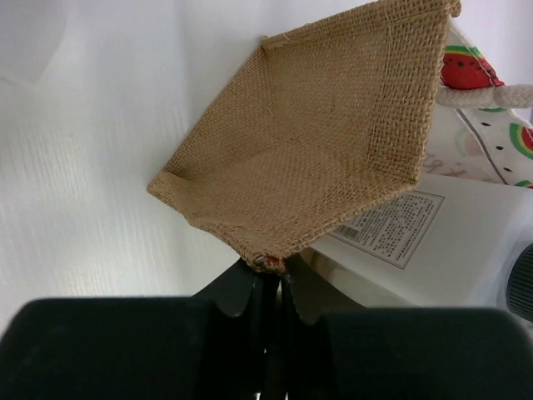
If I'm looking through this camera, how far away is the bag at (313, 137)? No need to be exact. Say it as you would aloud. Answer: seven inches
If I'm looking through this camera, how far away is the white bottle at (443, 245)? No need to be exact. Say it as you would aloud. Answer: six inches
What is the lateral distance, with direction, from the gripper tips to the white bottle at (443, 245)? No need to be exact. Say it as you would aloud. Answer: three inches to the right
